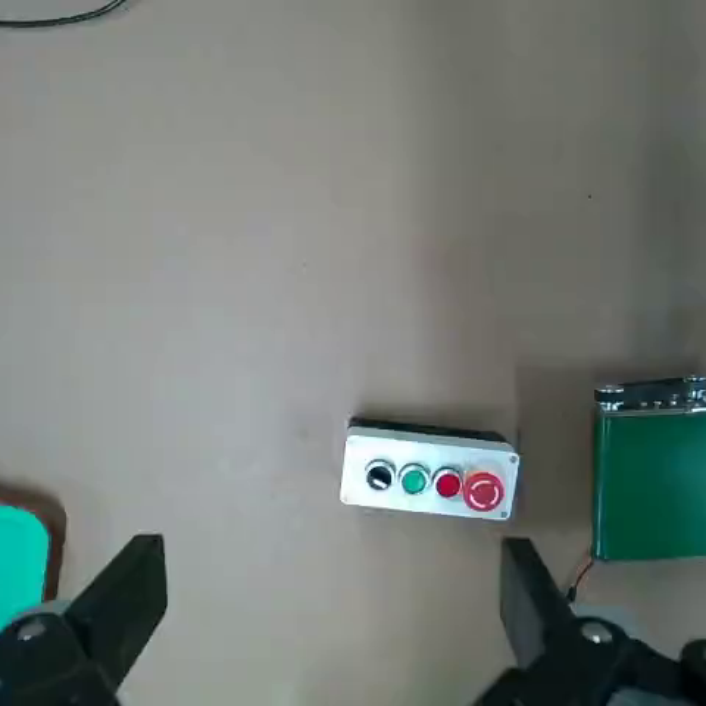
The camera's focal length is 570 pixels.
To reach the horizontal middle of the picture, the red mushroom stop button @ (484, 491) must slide left.
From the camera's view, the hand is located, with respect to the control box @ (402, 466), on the left.
